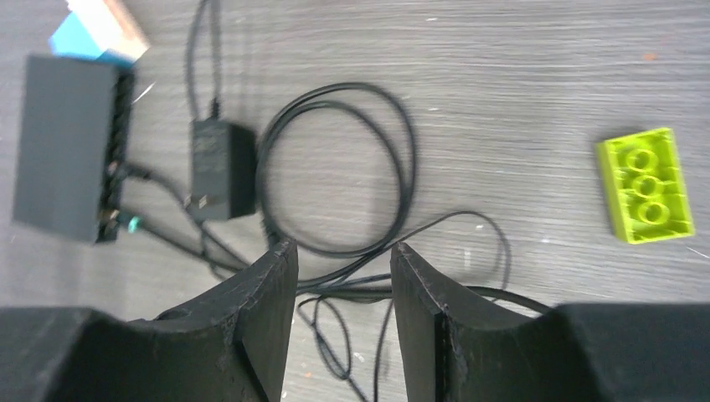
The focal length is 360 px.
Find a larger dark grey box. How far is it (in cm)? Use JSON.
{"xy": [77, 91], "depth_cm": 31.1}
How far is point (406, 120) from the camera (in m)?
0.265
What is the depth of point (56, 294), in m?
0.362
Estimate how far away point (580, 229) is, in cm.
24.1
